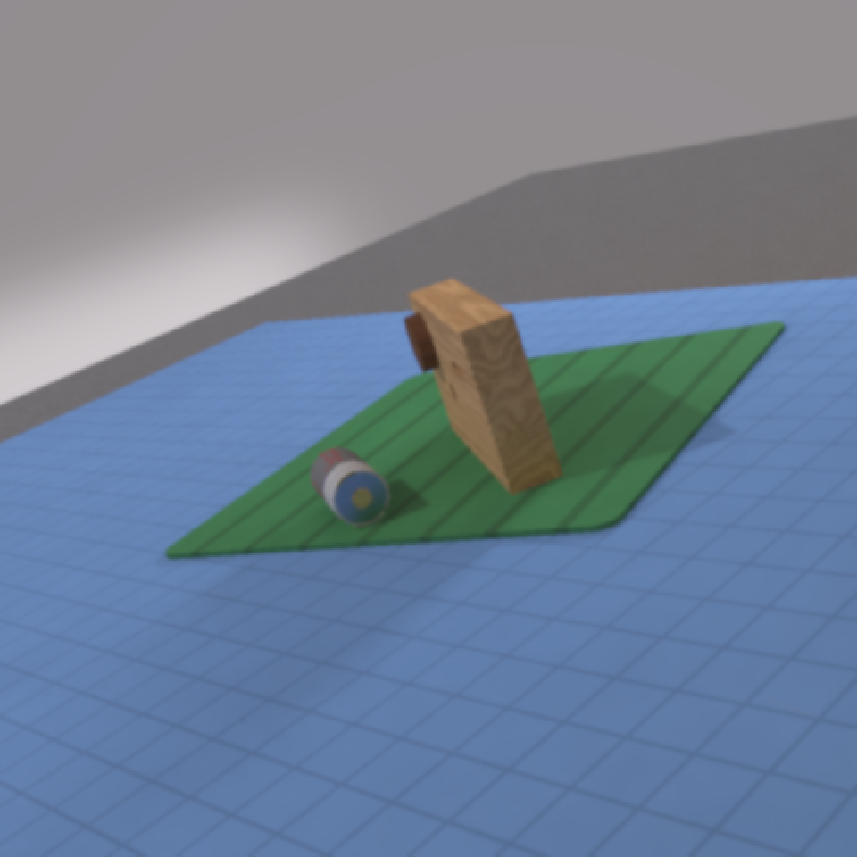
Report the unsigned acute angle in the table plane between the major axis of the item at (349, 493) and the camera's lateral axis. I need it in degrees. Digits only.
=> 73
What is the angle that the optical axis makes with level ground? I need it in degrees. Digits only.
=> 16
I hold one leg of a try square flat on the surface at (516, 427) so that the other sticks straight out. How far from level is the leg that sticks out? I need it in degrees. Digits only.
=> 0
